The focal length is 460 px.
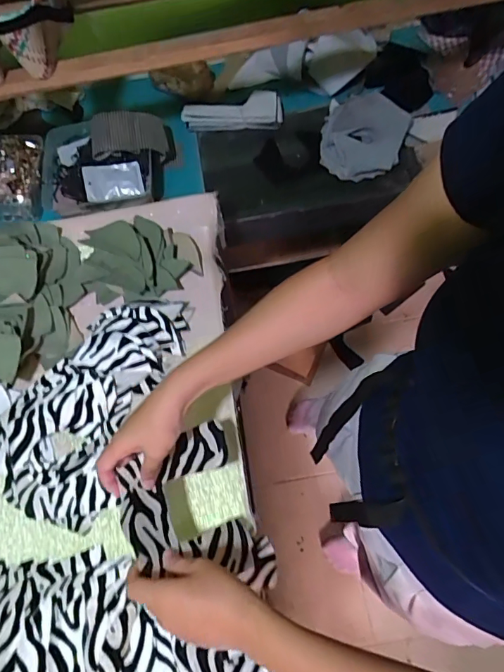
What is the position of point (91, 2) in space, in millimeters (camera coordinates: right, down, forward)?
(-257, -536, 739)

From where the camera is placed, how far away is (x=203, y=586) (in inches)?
15.39

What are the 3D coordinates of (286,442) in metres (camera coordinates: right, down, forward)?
(0.097, 0.301, 1.307)

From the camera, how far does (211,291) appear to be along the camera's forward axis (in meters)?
0.66

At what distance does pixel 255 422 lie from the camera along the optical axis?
133.0 centimetres

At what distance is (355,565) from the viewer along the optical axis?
1.14 m

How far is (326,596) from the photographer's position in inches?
45.87

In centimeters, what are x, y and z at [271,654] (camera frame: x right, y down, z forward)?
(1.5, 24.5, 35.4)

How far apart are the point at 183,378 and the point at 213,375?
29 mm

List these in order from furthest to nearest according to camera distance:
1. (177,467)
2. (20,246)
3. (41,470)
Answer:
(20,246)
(41,470)
(177,467)

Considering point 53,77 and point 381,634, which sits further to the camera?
point 381,634

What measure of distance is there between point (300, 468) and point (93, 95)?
3.428 feet

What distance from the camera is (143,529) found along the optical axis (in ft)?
1.51

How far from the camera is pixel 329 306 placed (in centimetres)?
42.9

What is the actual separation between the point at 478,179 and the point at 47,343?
545 millimetres

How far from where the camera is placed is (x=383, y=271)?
1.239ft

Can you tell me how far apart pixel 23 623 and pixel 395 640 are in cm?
94.5

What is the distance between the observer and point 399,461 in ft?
1.36

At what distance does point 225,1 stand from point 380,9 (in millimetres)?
306

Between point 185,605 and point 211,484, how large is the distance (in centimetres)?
17.7

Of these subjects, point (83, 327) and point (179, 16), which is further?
point (179, 16)

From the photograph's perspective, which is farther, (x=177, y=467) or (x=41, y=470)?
(x=41, y=470)

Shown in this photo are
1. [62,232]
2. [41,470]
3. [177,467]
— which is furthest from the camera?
[62,232]
